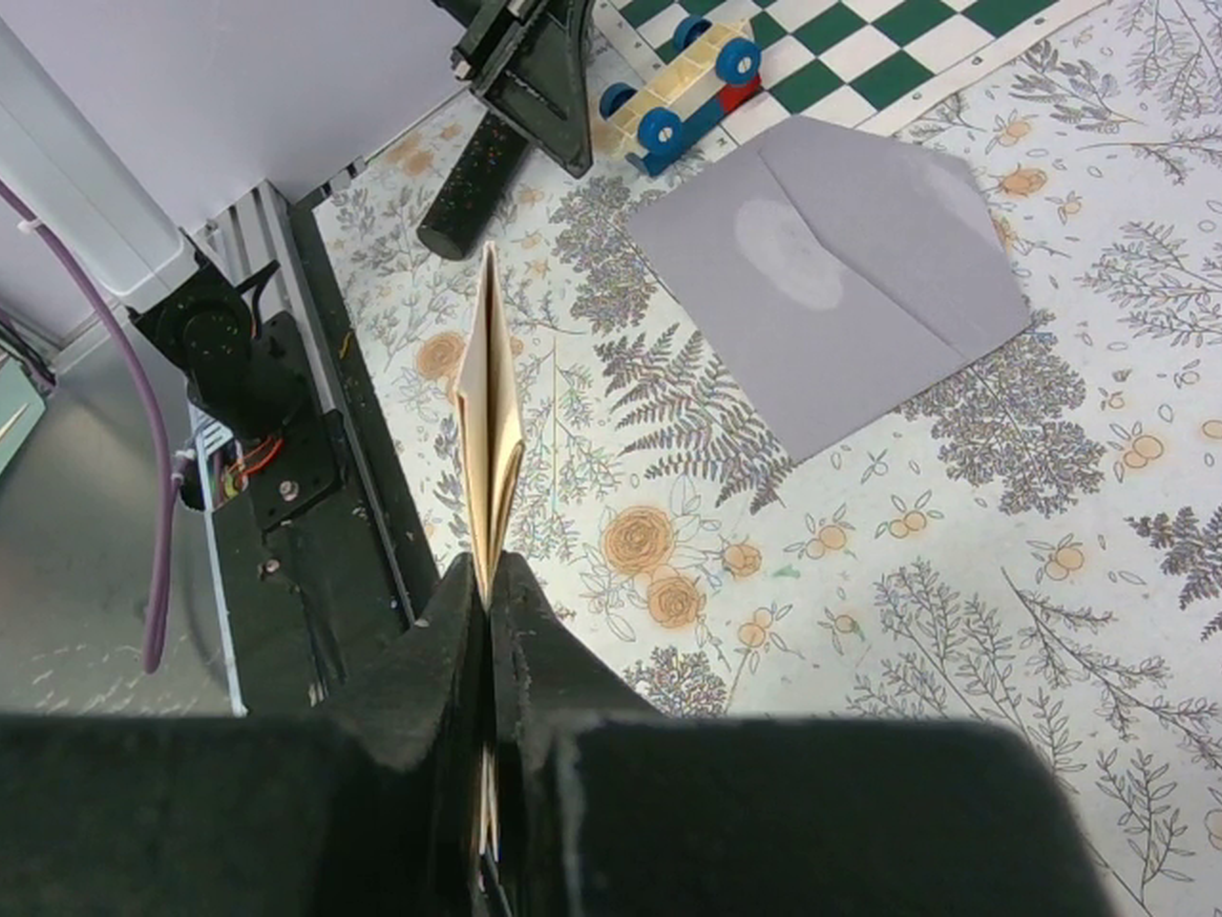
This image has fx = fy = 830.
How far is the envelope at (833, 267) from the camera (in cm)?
43.8
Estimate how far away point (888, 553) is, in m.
0.380
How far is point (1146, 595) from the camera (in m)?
0.326
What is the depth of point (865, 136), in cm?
49.3
